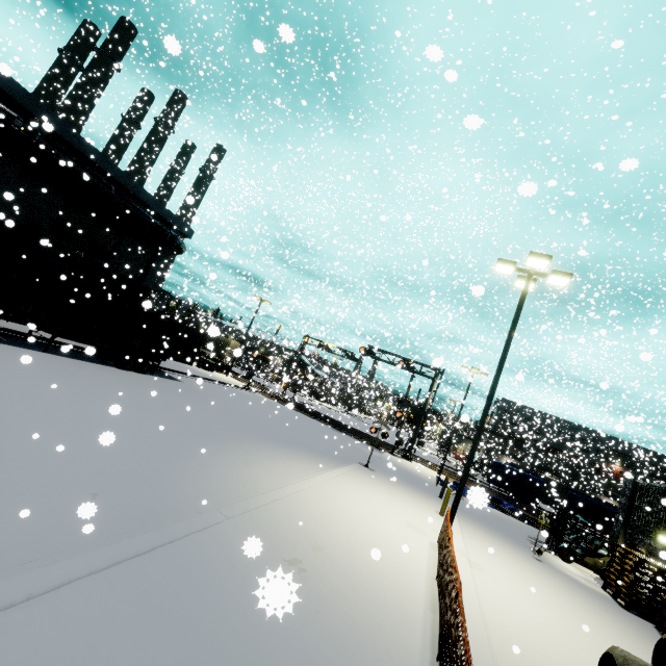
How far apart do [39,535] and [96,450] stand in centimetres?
347

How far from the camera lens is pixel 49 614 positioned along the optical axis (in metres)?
3.23

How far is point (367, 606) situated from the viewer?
5551mm

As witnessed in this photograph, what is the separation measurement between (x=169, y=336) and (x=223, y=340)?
20.6 meters

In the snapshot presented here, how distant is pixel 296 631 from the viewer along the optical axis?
171 inches

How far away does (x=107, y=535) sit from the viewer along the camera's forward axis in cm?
506

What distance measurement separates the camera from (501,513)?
22.8 m

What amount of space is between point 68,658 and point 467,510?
20090mm

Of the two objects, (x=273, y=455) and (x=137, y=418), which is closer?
(x=137, y=418)

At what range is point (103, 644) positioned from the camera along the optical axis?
125 inches

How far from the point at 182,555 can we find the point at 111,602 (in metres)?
1.28

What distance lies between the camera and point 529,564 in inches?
509

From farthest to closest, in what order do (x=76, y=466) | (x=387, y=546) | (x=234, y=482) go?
(x=234, y=482) → (x=387, y=546) → (x=76, y=466)

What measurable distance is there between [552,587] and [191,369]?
91.2 ft

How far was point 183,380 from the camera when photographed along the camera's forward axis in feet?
77.5

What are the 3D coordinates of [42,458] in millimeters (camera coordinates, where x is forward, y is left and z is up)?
(6414, 5602, -2415)

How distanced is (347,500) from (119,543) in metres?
7.63

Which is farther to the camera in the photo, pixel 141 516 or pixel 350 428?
pixel 350 428

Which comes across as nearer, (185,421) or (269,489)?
(269,489)

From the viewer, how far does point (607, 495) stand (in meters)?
56.7

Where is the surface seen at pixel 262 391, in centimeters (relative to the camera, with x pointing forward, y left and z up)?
(3753, 792, -663)

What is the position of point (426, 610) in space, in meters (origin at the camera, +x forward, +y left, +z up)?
(6.20, -1.73, -5.16)

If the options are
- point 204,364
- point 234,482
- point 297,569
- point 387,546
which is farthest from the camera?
point 204,364
